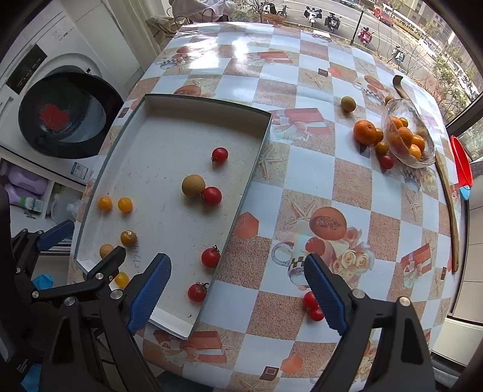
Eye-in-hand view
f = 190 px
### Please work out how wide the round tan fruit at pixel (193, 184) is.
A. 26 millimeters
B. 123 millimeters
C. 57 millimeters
A. 26 millimeters

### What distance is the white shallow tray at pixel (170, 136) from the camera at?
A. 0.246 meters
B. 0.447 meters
A. 0.246 meters

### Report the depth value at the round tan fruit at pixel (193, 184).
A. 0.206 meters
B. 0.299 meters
A. 0.206 meters

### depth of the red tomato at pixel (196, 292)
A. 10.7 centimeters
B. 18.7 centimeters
B. 18.7 centimeters

